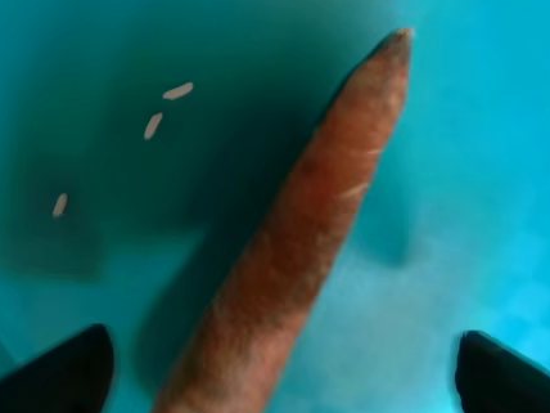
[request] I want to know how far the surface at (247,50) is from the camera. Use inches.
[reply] 3.6 in
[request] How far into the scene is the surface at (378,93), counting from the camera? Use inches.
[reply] 3.3 in
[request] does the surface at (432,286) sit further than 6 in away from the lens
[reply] no
